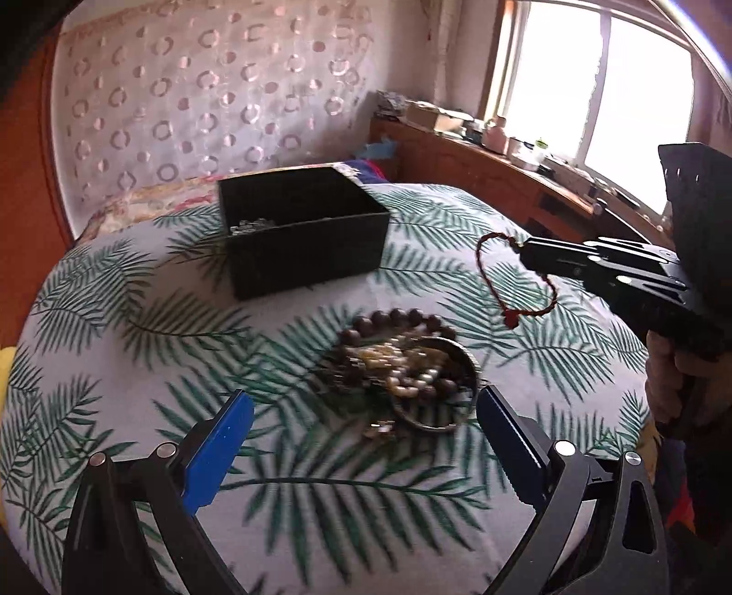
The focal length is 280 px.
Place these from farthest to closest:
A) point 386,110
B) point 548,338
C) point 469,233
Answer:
point 386,110
point 469,233
point 548,338

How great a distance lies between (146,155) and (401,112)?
72.57 inches

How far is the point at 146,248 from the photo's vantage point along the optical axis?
0.23m

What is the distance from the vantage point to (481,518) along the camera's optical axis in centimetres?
10.9

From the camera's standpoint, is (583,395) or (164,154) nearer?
(583,395)

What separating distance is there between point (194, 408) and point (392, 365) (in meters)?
0.12

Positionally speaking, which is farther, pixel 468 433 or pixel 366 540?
pixel 468 433

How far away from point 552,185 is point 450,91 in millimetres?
1235

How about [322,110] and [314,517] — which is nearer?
[314,517]

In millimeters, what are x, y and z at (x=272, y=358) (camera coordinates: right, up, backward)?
(-58, -29, -168)

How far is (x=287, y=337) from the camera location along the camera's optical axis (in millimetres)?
182

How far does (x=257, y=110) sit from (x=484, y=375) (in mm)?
2095

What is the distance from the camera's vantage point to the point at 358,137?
6.402 ft

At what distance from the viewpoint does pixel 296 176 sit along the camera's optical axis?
10.42 inches

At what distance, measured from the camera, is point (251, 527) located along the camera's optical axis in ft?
0.31

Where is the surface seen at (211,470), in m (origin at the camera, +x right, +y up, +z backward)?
(-0.048, -0.049, -0.067)

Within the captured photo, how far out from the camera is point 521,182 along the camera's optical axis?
110.5cm

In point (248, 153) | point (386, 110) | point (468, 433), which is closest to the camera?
point (468, 433)

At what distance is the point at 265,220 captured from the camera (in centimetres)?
26.5

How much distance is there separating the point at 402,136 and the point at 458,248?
1.81 m

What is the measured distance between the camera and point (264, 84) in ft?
4.43

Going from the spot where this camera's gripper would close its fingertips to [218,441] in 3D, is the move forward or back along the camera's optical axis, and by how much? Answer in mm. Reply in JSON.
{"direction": "back", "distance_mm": 55}

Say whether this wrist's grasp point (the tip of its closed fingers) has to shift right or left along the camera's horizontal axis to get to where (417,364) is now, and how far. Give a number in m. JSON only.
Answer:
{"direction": "right", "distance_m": 0.032}

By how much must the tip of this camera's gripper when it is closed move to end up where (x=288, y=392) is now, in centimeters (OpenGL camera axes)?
(-4.4, -1.2, -2.2)

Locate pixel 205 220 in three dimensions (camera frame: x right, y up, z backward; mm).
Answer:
(-189, 107, -281)

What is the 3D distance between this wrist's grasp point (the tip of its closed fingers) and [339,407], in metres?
0.03

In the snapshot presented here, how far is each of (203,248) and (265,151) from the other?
6.325 ft
